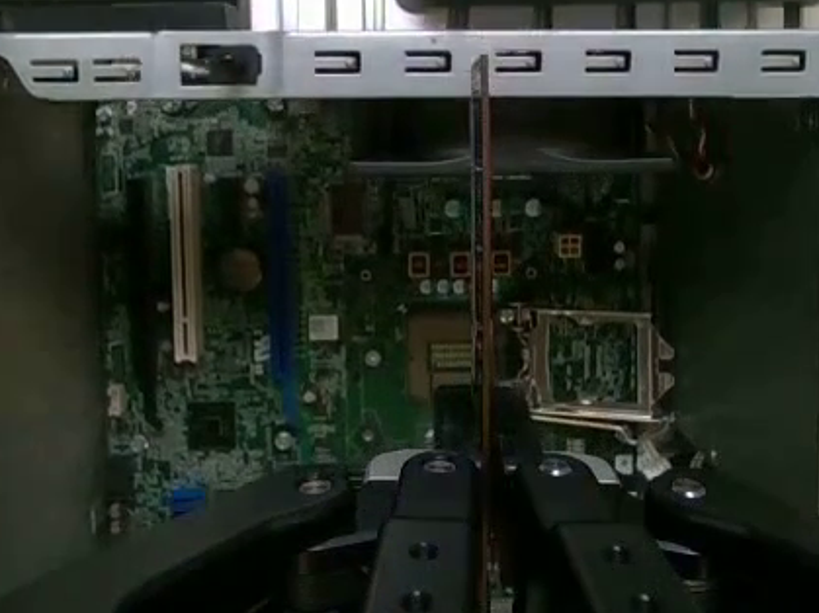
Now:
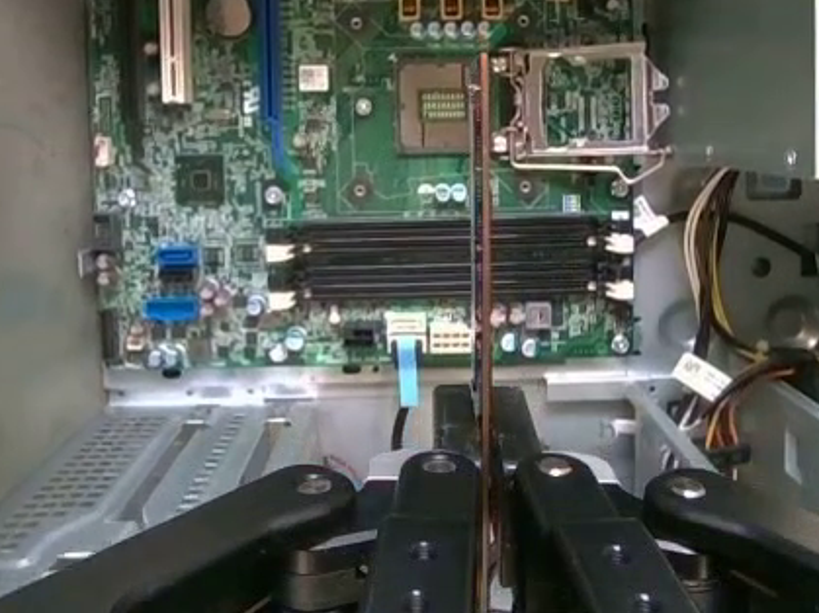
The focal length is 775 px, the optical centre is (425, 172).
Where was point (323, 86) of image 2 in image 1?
[333, 336]
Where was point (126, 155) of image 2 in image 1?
[138, 401]
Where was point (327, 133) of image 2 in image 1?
[337, 381]
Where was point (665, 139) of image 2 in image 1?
[669, 406]
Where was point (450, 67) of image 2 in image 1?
[458, 319]
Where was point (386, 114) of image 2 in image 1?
[394, 363]
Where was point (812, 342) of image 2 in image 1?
hidden
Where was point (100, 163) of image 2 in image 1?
[112, 412]
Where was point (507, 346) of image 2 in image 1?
hidden
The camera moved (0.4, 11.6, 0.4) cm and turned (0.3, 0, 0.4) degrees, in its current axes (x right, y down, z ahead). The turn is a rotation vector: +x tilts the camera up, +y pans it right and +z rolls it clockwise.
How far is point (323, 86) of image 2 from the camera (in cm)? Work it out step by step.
In image 1: (333, 336)
Lens distortion: small
With the camera's turn undone = (333, 336) rotated by (-0.3, 0, -0.4) degrees = (334, 341)
Disparity in y = 341 - 86 = 255 px
Pixels from centre = 341 - 172 = 169 px
Depth = (focal length · move down - pixels from centre · move ahead) / disparity = (775 · 11.6 - 169 · 0.4) / 255 = (8990 - 67.6) / 255 = 8922.4 / 255 = 35.0 cm
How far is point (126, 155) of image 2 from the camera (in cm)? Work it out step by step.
In image 1: (138, 401)
Lens distortion: small
With the camera's turn undone = (138, 401) rotated by (-0.3, 0, -0.4) degrees = (139, 407)
Disparity in y = 407 - 155 = 252 px
Pixels from centre = 407 - 172 = 235 px
Depth = (focal length · move down - pixels from centre · move ahead) / disparity = (775 · 11.6 - 235 · 0.4) / 252 = (8990 - 94) / 252 = 8896 / 252 = 35.3 cm
